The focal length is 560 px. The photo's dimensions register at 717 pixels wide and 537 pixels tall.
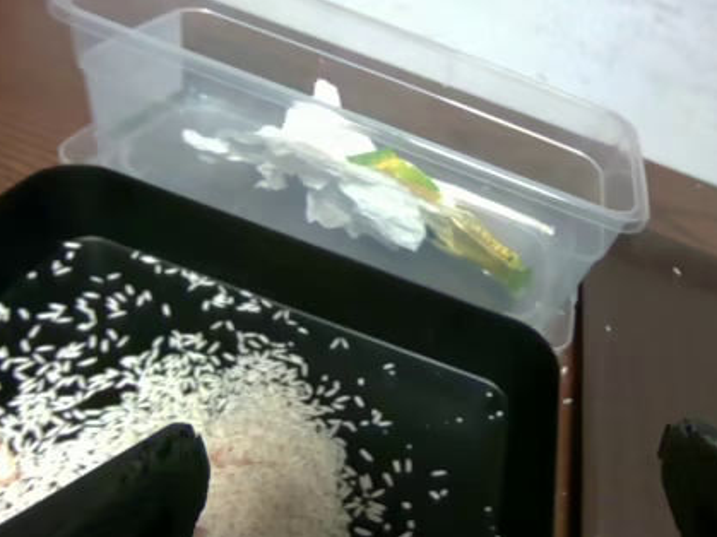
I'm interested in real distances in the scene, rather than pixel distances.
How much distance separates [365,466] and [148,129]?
0.214 meters

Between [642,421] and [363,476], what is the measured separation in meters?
0.165

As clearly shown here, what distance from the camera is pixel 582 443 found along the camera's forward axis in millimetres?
277

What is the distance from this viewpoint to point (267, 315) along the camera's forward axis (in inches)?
11.92

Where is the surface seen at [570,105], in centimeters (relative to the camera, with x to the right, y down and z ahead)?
(14.4, -11.1, 35.9)

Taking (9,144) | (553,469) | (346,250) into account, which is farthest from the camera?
(9,144)

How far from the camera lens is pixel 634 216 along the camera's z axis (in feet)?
0.822

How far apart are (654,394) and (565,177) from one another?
163 mm

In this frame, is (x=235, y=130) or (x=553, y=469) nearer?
(x=553, y=469)

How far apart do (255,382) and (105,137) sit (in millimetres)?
175

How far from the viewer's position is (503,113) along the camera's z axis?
0.385 meters

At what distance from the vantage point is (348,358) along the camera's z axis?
0.961 feet

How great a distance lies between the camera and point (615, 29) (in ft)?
1.610

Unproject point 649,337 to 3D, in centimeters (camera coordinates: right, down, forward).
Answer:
(19.4, 4.7, 35.0)

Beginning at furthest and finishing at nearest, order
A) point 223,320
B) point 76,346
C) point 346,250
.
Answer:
1. point 346,250
2. point 223,320
3. point 76,346

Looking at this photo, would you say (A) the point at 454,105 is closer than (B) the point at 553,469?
No

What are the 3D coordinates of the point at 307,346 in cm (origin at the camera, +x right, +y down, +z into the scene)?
(-2.5, 4.0, 29.4)

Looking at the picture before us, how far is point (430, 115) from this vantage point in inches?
15.96

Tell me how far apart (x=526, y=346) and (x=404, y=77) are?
0.712 feet

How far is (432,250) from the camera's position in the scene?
1.000 feet

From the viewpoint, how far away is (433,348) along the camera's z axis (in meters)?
0.298

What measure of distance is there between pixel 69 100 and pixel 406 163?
0.276m

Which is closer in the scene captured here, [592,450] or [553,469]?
[553,469]
